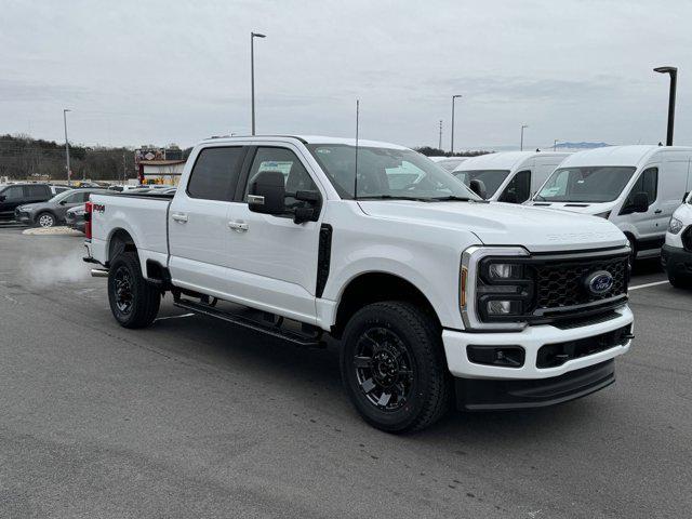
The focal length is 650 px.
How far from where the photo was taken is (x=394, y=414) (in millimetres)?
4215

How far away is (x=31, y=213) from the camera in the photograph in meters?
22.8

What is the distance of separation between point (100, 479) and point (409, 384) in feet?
6.24

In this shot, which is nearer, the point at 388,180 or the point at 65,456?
the point at 65,456

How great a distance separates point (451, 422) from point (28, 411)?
2995 millimetres

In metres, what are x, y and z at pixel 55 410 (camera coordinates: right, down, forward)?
(-2.08, 1.08, 4.67)

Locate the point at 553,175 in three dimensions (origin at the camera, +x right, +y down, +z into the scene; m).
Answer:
(3.97, -1.61, 12.53)

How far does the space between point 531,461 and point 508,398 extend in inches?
16.6

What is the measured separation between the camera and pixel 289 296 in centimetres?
500

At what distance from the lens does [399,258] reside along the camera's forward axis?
413 cm

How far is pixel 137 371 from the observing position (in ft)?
18.5

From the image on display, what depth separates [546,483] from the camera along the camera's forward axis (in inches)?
143

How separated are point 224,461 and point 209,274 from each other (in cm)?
228

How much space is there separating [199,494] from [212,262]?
2674mm

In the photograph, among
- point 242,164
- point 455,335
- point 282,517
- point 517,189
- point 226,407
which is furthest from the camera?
point 517,189

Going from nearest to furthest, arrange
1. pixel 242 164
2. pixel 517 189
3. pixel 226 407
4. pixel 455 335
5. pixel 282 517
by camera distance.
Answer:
pixel 282 517 < pixel 455 335 < pixel 226 407 < pixel 242 164 < pixel 517 189

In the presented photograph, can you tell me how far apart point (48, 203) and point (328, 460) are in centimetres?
2217

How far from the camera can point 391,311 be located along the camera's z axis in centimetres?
417

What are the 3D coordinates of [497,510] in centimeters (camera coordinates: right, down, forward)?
(77, 128, 333)

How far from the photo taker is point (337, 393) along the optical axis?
517 centimetres

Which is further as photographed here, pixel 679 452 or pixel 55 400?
pixel 55 400

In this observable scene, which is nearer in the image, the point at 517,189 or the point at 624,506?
the point at 624,506

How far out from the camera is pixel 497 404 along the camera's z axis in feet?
12.8
